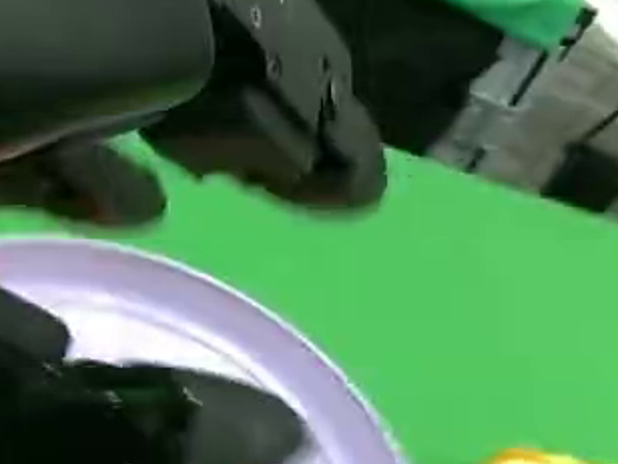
From the camera, the spot at (510, 412) is more distant than the spot at (163, 322) by 7.1cm.
From the camera, the spot at (492, 203) is more distant than the spot at (438, 318) by 15.8cm.
The Euclidean distance from the spot at (510, 412) to the spot at (229, 225) measures 15.9cm.
